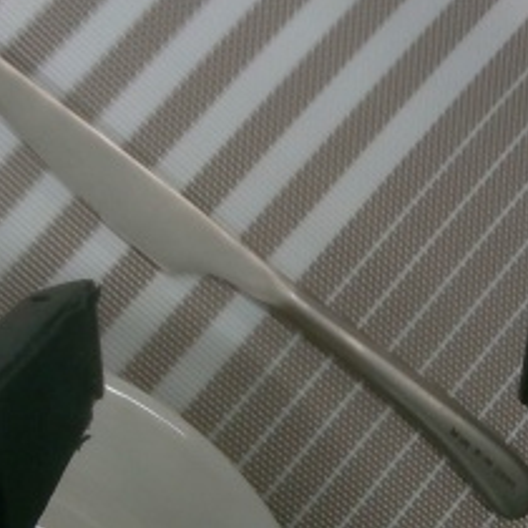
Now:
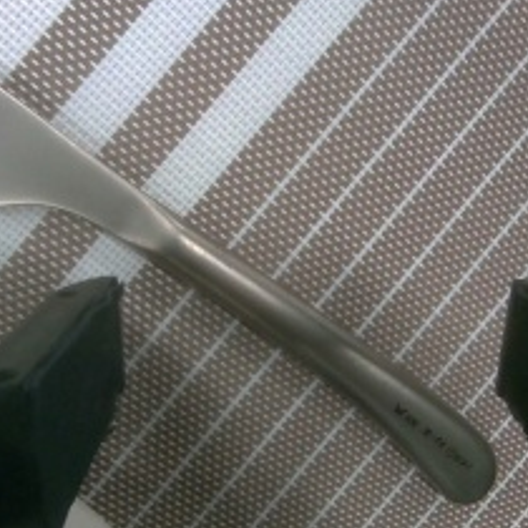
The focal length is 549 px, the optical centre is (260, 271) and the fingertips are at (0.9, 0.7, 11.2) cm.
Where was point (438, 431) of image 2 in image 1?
[486, 452]
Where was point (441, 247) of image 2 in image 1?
[488, 300]
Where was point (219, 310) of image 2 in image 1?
[316, 351]
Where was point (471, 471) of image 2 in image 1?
[515, 488]
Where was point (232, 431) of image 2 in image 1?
[324, 446]
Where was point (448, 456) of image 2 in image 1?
[496, 474]
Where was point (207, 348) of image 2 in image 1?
[307, 379]
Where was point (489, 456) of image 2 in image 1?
out of view
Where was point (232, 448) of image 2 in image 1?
[324, 460]
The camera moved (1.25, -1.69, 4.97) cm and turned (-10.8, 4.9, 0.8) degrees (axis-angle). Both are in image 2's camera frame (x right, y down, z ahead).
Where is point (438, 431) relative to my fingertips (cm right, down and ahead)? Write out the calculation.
Same point in image 1: (486, 452)
Lens distortion: small
With the camera's turn undone = (486, 452) rotated by (10.8, -4.9, -0.8) degrees = (426, 337)
Parallax in y = 337 − 431 = -94 px
Pixels from centre = 337 − 271 = 66 px
Depth = (focal length × move down − pixels from centre × move ahead) ÷ parallax = (549 × (-1.69) − 66 × 4.97) ÷ (-94) = (-927.81 − 328.02) ÷ (-94) = -1255.83 ÷ (-94) = 13.4 cm
Right of the camera = (x − centre x) × depth ÷ focal length = (438 − 260) × 13.4 ÷ 549 = 4.3 cm
Down from the camera = (y − centre y) × depth ÷ focal length = (431 − 271) × 13.4 ÷ 549 = 3.9 cm
From the fingertips = (right, down, depth) − fingertips = (4.3, 3.9, 13.4) − (0.9, 0.7, 11.2) = (3.4, 3.2, 2.2) cm
Between the fingers? no
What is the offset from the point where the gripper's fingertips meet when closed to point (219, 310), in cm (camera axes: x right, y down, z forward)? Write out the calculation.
Same point in image 1: (316, 351)
Lens distortion: small
With the camera's turn undone = (316, 351) rotated by (10.8, -4.9, -0.8) degrees = (269, 246)
Parallax in y = 246 − 310 = -64 px
Pixels from centre = 246 − 271 = -25 px
Depth = (focal length × move down − pixels from centre × move ahead) ÷ parallax = (549 × (-1.69) − (-25) × 4.97) ÷ (-64) = (-927.81 − (-124.25)) ÷ (-64) = -803.56 ÷ (-64) = 12.6 cm
Right of the camera = (x − centre x) × depth ÷ focal length = (219 − 260) × 12.6 ÷ 549 = -0.9 cm
Down from the camera = (y − centre y) × depth ÷ focal length = (310 − 271) × 12.6 ÷ 549 = 0.9 cm
From the fingertips = (right, down, depth) − fingertips = (-0.9, 0.9, 12.6) − (0.9, 0.7, 11.2) = (-1.8, 0.2, 1.4) cm
Between the fingers? maybe
